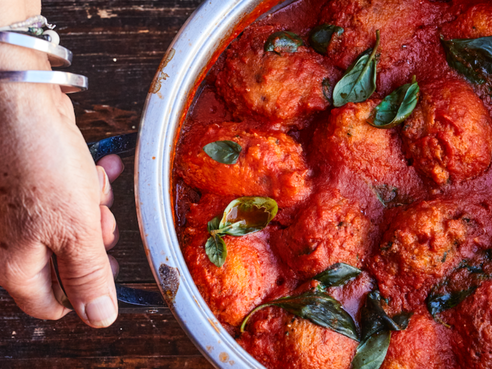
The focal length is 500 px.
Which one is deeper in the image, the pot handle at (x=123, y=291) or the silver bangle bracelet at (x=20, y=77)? The pot handle.
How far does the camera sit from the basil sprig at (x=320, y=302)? Approximately 23.8cm.
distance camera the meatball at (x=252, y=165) Approximately 24.7cm.
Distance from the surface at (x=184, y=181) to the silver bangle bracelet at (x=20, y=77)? Approximately 10.2cm.
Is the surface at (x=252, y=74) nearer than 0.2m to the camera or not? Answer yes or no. No.
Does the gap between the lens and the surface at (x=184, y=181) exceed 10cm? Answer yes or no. Yes.
